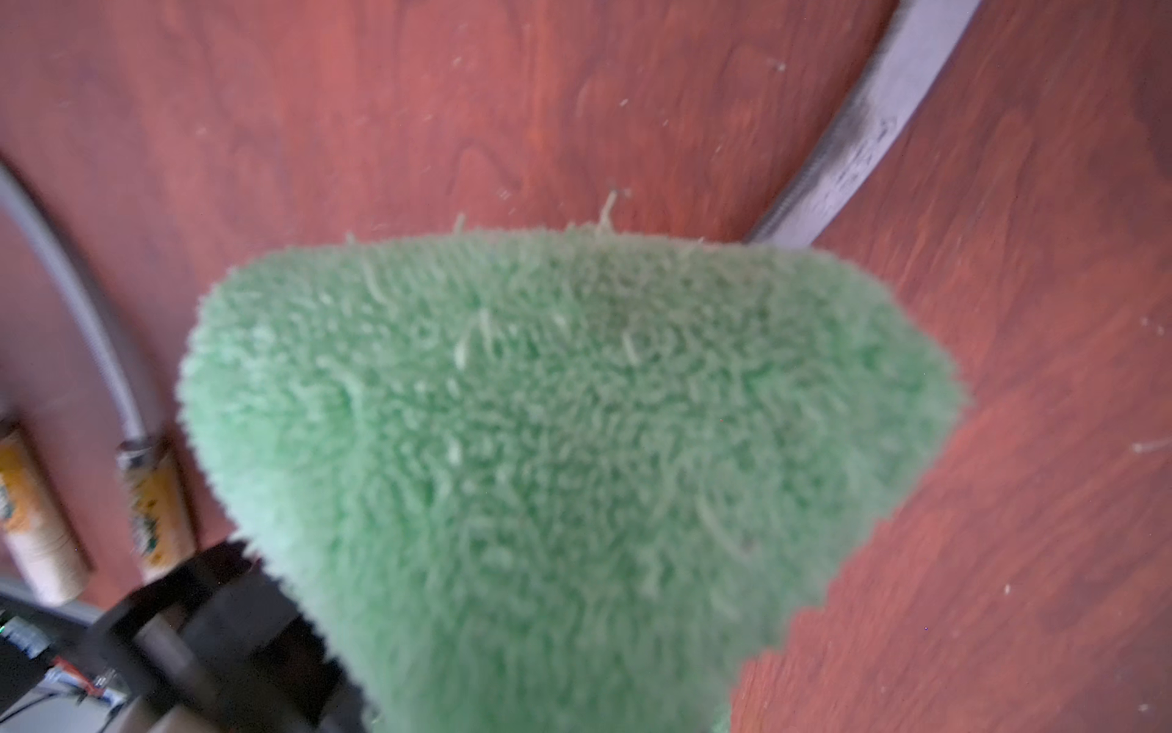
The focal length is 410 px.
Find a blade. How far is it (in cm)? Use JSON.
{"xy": [925, 32], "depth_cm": 9.3}
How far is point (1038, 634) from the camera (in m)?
0.152
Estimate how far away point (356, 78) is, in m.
0.126
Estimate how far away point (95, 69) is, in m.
0.144
